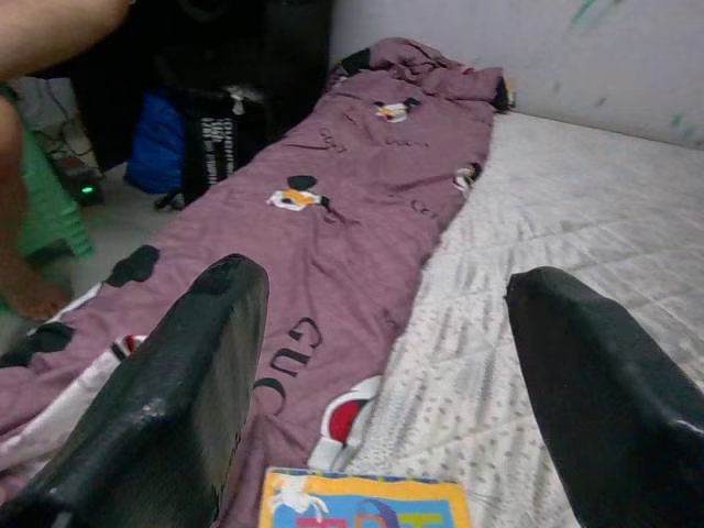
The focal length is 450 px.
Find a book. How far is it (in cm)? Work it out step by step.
Location: (363, 501)
Edges: (263, 498), (465, 498)
Span in the image = 465 − 263 = 202 px
Physical span ≈ 18.6 cm
Distance from the camera = focal length × physical span ÷ span in the image = 450 × 18.6 ÷ 202 = 41.4 cm
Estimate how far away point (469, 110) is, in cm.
114.9
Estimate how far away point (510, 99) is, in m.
1.27
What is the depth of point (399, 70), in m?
1.26
